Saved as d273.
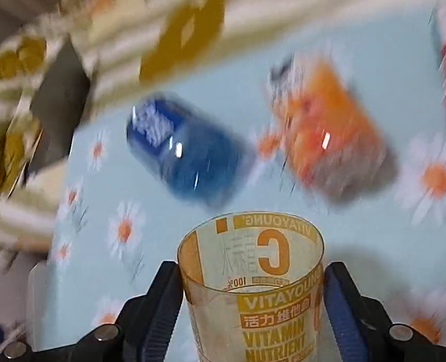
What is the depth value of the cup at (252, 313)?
Looks like 98 millimetres.
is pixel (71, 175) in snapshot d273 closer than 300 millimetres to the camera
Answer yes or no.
No
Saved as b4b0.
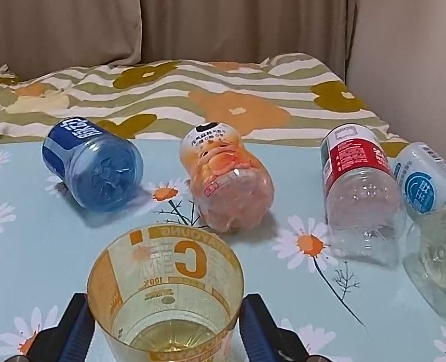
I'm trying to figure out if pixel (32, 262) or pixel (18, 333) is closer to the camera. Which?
Closer: pixel (18, 333)
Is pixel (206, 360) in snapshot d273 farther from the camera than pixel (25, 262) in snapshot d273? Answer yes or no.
No
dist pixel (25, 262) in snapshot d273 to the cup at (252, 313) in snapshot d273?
It comes to 1567 millimetres.
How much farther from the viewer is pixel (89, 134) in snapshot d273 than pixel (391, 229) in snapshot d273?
Around 238 millimetres deeper.
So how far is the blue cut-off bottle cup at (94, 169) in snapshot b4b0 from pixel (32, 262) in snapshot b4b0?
Looks like 88 millimetres.
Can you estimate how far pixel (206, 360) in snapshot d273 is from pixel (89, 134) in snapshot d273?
They're about 387 millimetres apart.
